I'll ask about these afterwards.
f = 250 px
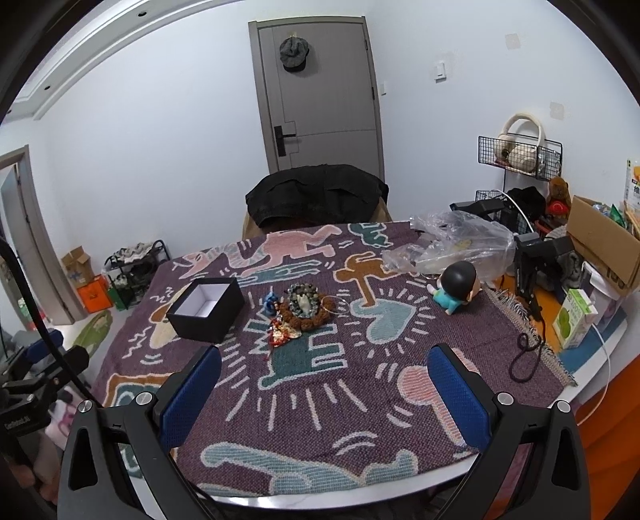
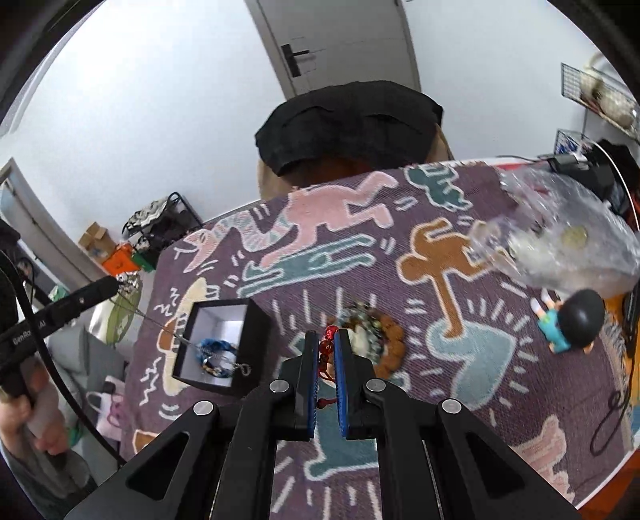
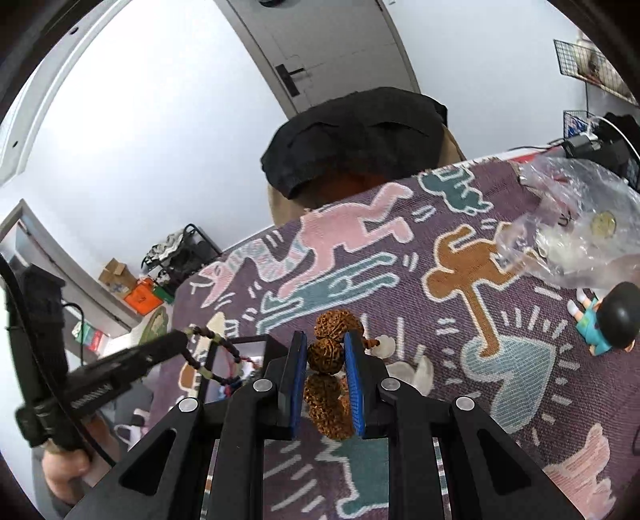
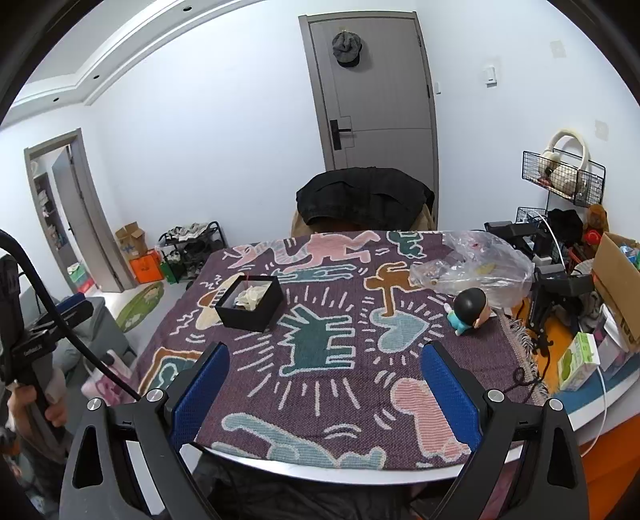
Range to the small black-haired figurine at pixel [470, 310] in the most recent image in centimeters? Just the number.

34.3

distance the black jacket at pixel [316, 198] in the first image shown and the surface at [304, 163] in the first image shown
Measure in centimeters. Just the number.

105.1

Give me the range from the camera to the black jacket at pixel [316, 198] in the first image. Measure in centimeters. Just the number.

82.9

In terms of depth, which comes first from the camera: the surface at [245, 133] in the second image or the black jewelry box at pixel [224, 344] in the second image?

black jewelry box at pixel [224, 344] in the second image

